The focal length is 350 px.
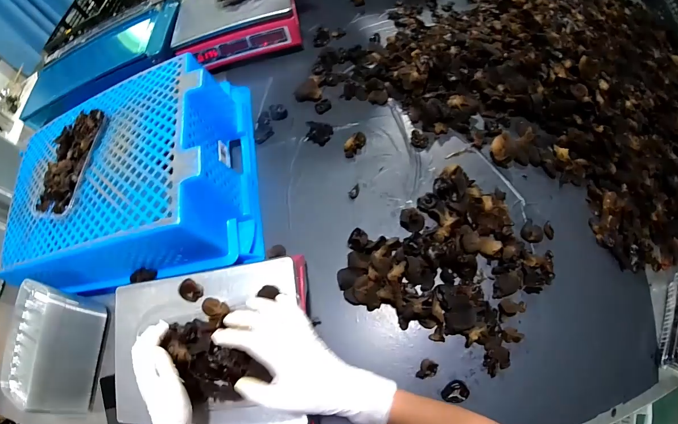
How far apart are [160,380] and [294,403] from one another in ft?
0.499

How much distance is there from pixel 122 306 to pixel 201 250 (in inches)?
6.14

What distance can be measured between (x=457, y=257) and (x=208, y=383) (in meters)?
0.367

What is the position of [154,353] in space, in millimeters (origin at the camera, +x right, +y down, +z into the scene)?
(-196, 155, 319)

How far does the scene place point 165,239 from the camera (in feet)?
1.507

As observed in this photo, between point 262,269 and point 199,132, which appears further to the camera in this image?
point 199,132

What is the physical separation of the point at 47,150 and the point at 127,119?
0.243m

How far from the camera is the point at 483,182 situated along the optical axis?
1.769 ft

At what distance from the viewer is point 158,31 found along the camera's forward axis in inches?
25.48

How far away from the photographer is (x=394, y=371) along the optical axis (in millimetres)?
461

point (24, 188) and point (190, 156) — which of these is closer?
point (190, 156)

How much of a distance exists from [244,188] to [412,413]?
0.444 meters

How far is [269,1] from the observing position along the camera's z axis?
2.168ft

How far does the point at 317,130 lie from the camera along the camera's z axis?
61.2cm

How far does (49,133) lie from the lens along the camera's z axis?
0.555 m

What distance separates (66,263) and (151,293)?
0.196 meters

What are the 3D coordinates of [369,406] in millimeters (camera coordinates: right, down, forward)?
(37, 179, 293)

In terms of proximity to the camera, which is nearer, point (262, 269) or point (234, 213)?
point (262, 269)

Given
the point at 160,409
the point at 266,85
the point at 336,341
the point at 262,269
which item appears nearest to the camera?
the point at 160,409

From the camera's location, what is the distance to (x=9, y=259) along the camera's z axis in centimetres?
43.9

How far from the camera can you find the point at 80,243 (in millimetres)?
435

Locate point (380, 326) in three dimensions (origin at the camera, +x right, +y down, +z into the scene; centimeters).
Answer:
(6.5, 16.3, 48.7)

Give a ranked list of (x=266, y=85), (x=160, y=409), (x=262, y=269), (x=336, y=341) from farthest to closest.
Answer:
(x=266, y=85) > (x=336, y=341) > (x=262, y=269) > (x=160, y=409)
